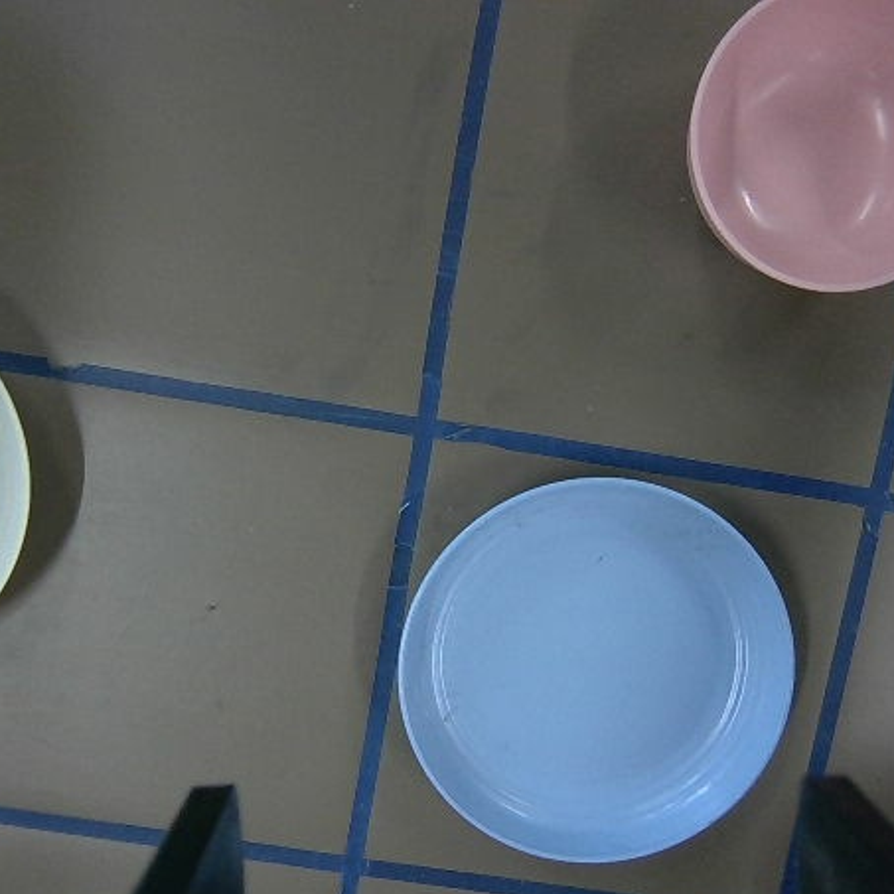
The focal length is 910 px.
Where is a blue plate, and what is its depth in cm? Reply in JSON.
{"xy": [596, 654], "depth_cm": 48.3}
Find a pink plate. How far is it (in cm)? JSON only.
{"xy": [843, 115], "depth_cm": 44.5}
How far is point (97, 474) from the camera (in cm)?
46.6
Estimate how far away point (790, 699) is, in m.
0.47
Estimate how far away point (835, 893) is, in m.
0.13
